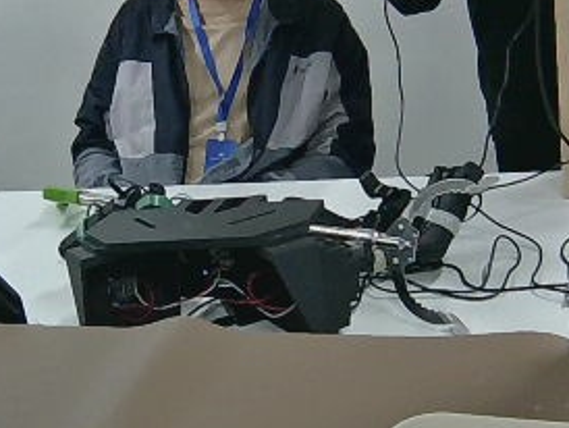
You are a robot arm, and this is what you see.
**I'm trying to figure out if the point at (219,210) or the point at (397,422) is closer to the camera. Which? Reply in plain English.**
Of the point at (219,210) and the point at (397,422), the lower depth value goes to the point at (397,422).

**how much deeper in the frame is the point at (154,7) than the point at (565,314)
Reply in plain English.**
With the point at (565,314) set to zero depth, the point at (154,7) sits at 36.2 inches.

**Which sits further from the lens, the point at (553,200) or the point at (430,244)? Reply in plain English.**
Of the pair the point at (430,244) and the point at (553,200), the one farther out is the point at (553,200).

